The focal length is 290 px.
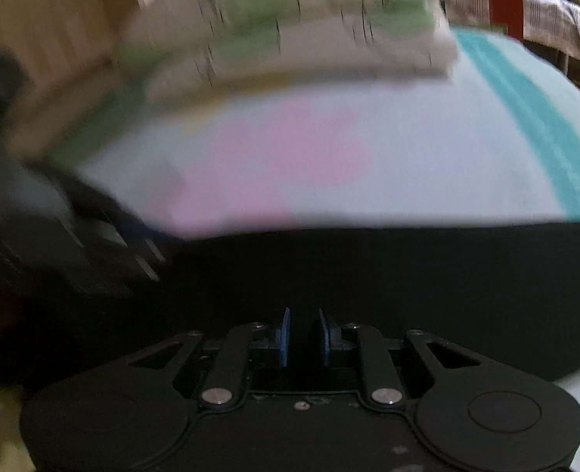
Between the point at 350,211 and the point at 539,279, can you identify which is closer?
the point at 539,279

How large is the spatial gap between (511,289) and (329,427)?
164 millimetres

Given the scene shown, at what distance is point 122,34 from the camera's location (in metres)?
0.407

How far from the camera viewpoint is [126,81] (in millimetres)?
845

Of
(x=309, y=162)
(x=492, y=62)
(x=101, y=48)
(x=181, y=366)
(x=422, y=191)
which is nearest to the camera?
(x=181, y=366)

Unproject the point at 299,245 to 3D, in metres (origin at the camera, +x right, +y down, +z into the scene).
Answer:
(0.006, 0.006, 0.180)

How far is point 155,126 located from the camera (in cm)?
47.1

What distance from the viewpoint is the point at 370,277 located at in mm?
159

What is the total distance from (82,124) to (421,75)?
0.983 m

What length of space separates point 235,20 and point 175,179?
0.296 m

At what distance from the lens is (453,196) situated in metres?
0.208

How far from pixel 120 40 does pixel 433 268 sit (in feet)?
2.177

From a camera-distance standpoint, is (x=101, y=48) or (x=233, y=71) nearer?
(x=233, y=71)

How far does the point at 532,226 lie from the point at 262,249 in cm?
20.4

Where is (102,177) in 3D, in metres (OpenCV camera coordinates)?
(-0.311, -0.098, 0.397)

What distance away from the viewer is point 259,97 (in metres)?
0.419

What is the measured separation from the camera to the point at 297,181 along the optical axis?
26.1 centimetres

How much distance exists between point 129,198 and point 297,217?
23.3 centimetres

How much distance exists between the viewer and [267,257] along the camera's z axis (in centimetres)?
17.9

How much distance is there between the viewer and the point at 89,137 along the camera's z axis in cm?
61.1

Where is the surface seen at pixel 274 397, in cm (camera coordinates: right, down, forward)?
(-0.4, 3.5, 5.6)

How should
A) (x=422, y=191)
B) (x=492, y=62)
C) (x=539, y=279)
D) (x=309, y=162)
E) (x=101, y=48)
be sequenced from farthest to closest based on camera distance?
(x=101, y=48)
(x=492, y=62)
(x=309, y=162)
(x=422, y=191)
(x=539, y=279)

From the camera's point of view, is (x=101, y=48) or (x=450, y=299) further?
(x=101, y=48)
